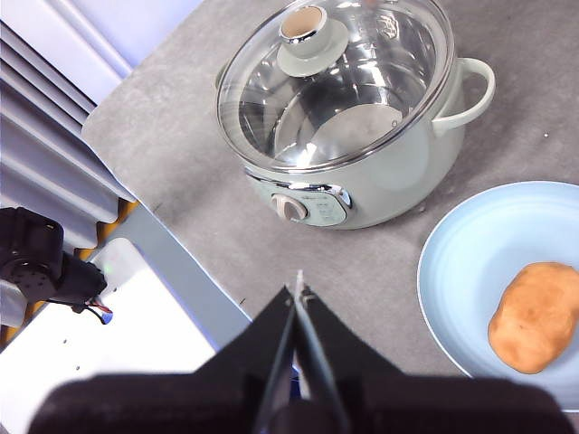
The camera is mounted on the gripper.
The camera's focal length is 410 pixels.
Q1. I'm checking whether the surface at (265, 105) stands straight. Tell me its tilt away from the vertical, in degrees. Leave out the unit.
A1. 11

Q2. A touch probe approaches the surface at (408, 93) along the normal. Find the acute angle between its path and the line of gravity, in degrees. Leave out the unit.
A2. 62

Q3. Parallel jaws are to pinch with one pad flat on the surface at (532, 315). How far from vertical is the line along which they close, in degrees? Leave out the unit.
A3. 3

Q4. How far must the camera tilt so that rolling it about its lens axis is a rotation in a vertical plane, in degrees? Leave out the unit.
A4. 54

